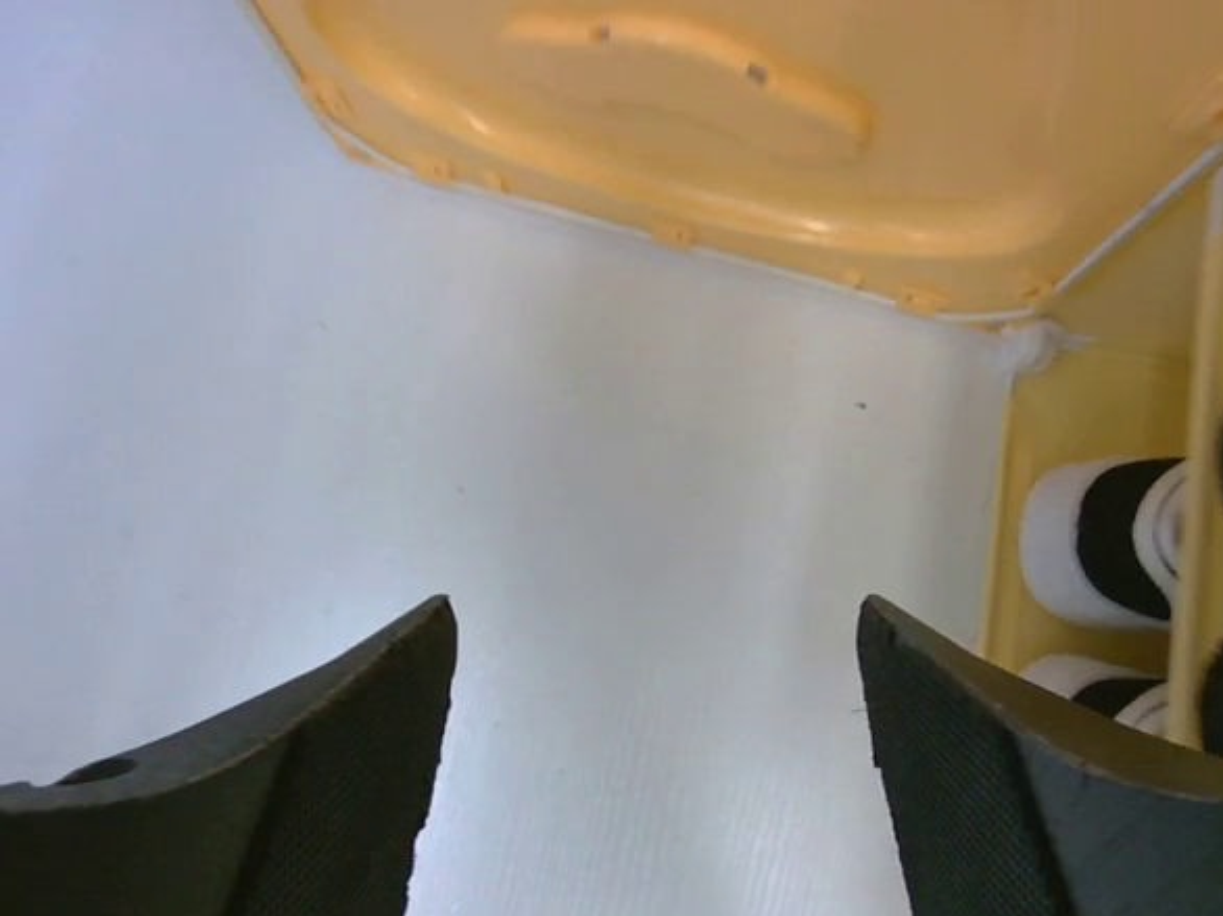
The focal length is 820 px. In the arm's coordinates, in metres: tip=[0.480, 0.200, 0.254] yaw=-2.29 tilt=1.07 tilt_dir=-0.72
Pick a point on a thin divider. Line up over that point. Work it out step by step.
Thin divider: at (1201, 418)
Spot straight below the gripper: (664, 651)
Error right in the picture ~ 0.157 m
Error up in the picture ~ 0.059 m
Picture right, in the arm's axes = (cos(yaw), sin(yaw)) = (cos(-2.29), sin(-2.29)) = (-0.659, -0.752)
Picture up, in the arm's axes = (-sin(yaw), cos(yaw)) = (0.752, -0.659)
Move = error right * picture right + error up * picture up = 0.157 * (-0.659, -0.752) + 0.059 * (0.752, -0.659) = (-0.059, -0.157) m
New position = tip + move = (0.480, 0.200) + (-0.059, -0.157) = (0.421, 0.043) m
Distance to move = sqrt((-0.059)**2 + (-0.157)**2) = 0.168 m
Lined up before the move (within 0.02 m)? 0.168 >= 0.02, so no
